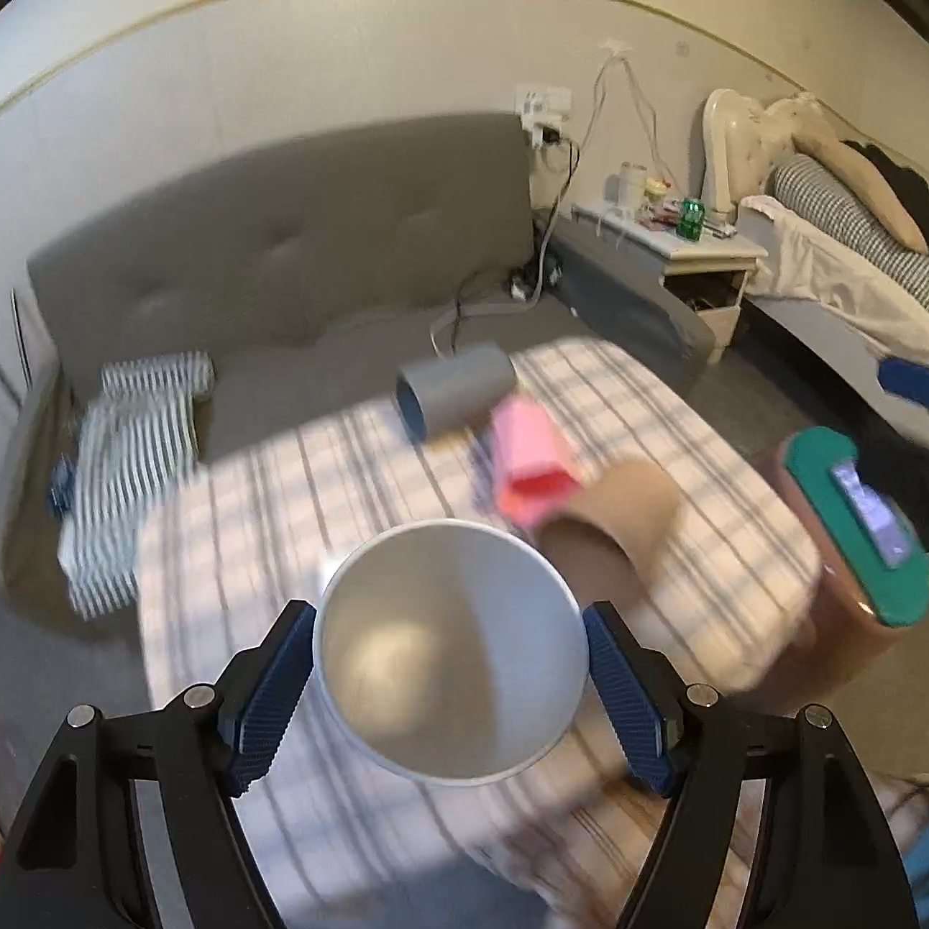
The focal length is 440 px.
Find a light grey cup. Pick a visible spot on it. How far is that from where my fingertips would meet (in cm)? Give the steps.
Where the fingertips would meet: at (448, 606), depth ≈ 13.1 cm
Light grey cup: at (443, 394), depth ≈ 36.6 cm
Forward = object depth − fingertip depth = 36.6 − 13.1 = 23.5 cm
Right of the fingertips ≈ -0.5 cm
Down from the fingertips ≈ -11.6 cm
Distance = √(forward² + right² + down²) = √(23.5² + (-0.5)² + (-11.6)²) = 26.2 cm
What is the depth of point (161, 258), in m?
0.649
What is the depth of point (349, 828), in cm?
21.4
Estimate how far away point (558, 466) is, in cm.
30.8
